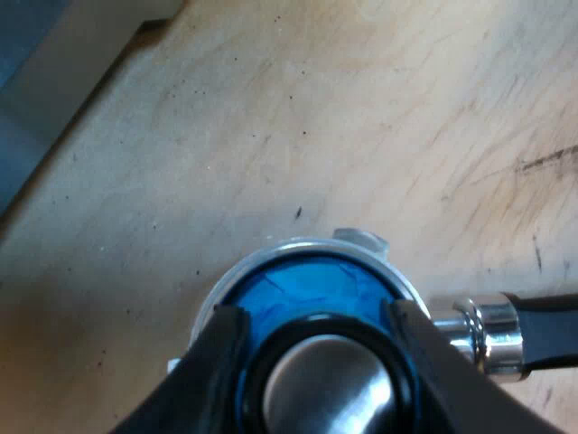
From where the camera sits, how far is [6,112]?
0.141 m

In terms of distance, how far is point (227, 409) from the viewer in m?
0.078

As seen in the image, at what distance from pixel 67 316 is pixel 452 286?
0.108 m

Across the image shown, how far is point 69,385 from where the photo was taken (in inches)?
5.43

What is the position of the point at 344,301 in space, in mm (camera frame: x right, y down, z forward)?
(11, 16, 122)

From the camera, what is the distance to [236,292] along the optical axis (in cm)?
12.8

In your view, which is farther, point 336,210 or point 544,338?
point 336,210

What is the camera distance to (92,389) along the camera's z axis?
0.456ft

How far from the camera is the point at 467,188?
169 mm

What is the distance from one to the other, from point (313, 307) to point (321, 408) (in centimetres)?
4.5

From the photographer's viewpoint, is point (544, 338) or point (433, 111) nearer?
point (544, 338)

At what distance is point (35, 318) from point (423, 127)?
0.121 meters

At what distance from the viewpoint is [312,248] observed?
12.8cm

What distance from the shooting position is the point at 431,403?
7.4 centimetres

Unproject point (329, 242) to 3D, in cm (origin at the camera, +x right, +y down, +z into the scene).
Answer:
(0.8, 0.3, 13.0)

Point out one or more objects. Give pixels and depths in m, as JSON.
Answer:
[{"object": "tamper", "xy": [298, 289], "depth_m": 0.124}, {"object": "handle", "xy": [542, 330], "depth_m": 0.139}]

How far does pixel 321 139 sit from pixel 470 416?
106mm
